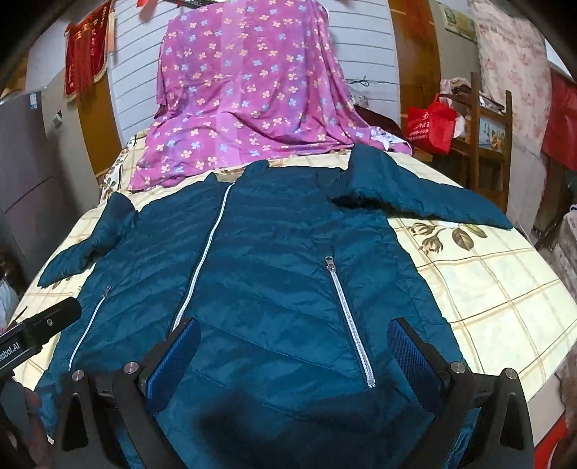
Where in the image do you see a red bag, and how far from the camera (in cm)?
[431, 123], 84.0 cm

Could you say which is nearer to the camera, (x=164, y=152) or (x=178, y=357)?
(x=178, y=357)

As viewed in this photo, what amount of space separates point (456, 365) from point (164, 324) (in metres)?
0.254

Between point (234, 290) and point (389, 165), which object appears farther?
point (389, 165)

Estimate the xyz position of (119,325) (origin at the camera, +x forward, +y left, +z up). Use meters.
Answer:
(0.210, 0.216, -0.087)

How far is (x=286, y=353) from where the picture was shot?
0.180 meters

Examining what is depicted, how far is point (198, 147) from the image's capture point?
0.803 m

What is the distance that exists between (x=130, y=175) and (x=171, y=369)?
3.991ft

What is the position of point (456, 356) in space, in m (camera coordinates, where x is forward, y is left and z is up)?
(0.149, -0.155, -0.093)

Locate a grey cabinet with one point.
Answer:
[22,188]

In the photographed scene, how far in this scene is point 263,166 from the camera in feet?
1.912

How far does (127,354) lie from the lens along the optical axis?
176 mm

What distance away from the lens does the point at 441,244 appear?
0.975 ft

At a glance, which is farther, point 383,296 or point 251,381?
point 383,296

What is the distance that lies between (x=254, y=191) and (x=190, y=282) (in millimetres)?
276

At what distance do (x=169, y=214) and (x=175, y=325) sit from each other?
13.57 inches

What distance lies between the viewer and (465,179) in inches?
33.31

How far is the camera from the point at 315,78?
817 millimetres

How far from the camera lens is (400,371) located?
0.152 metres
